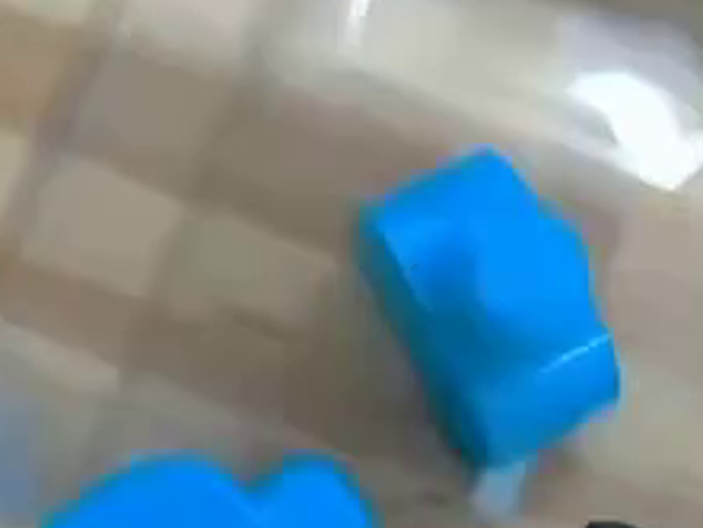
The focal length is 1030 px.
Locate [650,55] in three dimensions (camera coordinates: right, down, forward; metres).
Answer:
(0.074, -0.051, 0.270)

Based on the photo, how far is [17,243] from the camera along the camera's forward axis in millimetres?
249

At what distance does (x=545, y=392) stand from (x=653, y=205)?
7.5cm

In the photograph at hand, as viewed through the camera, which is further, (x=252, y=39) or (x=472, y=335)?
(x=252, y=39)

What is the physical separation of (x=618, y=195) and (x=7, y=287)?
0.151m

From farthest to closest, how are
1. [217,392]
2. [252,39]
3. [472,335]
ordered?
[252,39], [217,392], [472,335]

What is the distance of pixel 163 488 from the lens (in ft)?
0.671

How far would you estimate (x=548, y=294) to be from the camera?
19.3cm

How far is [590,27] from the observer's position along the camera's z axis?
271 mm

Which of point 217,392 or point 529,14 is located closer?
point 217,392

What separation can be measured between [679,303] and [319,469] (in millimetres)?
102

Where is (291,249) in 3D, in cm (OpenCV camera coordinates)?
(-1.5, -0.3, 25.3)

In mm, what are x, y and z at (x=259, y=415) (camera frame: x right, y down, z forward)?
(-22, 36, 243)

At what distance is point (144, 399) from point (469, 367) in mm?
81

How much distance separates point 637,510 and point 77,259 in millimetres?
147

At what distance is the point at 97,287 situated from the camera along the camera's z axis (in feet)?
0.813

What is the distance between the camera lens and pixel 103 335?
0.805ft

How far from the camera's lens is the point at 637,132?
266 millimetres

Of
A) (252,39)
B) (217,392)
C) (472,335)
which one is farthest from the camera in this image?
(252,39)

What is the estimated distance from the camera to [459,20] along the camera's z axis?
0.881 ft

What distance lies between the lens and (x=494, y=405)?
0.208 metres

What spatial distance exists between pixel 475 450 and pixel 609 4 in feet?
0.397

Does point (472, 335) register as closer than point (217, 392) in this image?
Yes
